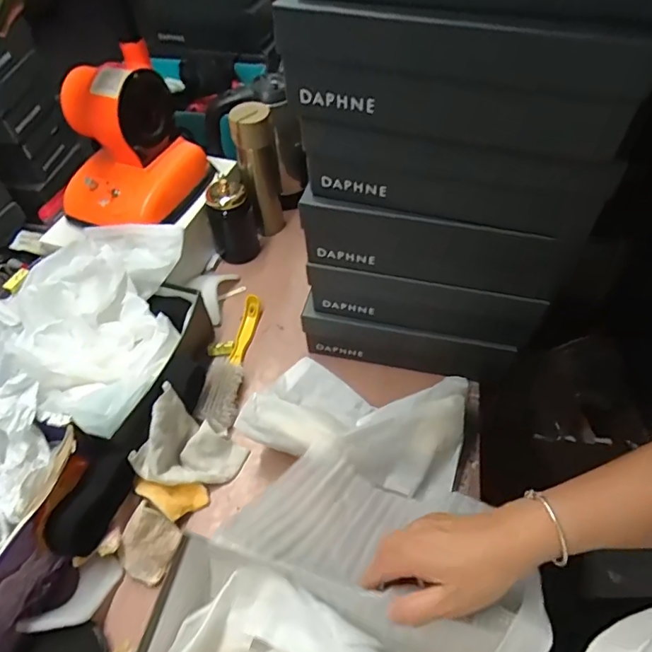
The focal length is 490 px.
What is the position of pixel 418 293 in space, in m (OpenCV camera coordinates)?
(0.116, -0.040, 0.616)

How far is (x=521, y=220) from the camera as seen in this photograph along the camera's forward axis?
49.1 centimetres

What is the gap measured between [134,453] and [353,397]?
0.982ft

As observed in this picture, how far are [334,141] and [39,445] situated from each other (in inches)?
18.15

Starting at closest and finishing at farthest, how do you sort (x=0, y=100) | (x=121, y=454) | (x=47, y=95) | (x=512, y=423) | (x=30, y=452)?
(x=30, y=452) < (x=121, y=454) < (x=0, y=100) < (x=47, y=95) < (x=512, y=423)

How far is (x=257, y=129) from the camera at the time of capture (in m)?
0.749

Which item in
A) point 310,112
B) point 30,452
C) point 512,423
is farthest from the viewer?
point 512,423

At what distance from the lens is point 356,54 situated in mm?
396

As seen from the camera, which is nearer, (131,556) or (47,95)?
(131,556)

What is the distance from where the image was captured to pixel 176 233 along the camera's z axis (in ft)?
2.410

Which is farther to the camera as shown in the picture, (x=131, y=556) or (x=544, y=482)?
(x=544, y=482)

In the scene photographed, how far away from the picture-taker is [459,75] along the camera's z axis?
0.399 meters

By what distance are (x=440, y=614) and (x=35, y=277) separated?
621 mm

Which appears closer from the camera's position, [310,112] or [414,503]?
[310,112]

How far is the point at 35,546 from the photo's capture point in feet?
1.697

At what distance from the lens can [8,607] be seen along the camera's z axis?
0.499 m

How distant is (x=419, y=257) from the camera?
22.40 inches

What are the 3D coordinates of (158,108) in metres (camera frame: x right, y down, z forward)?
(-0.257, -0.333, 0.753)

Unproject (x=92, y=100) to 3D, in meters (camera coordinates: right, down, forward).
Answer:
(-0.337, -0.327, 0.710)

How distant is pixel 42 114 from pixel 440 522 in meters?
0.925

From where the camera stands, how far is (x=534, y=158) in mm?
429

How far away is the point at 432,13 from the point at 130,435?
55.4 centimetres

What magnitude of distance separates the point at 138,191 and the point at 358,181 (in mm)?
411
